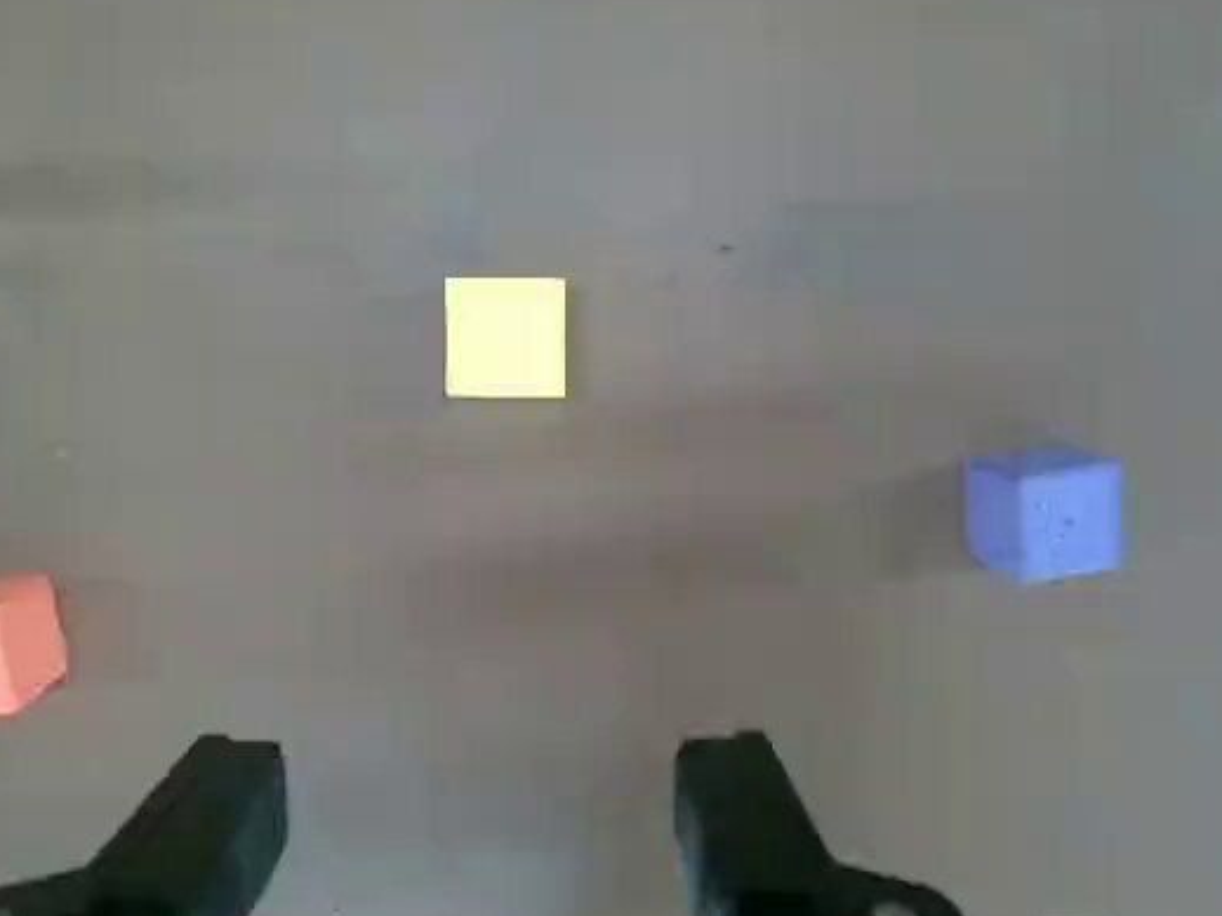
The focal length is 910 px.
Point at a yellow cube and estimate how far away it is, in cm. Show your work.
Location: (507, 321)
Edge pixels: (506, 279), (506, 396)
Span in the image = 396 - 279 = 117 px
True span ~ 6.0 cm
Depth = focal length * true span / span in the image = 910 * 6.0 / 117 = 46.7 cm
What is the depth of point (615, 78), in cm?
49.3
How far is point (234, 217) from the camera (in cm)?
50.5
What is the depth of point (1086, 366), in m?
0.53
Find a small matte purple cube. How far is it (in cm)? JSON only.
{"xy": [1046, 502], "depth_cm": 48.0}
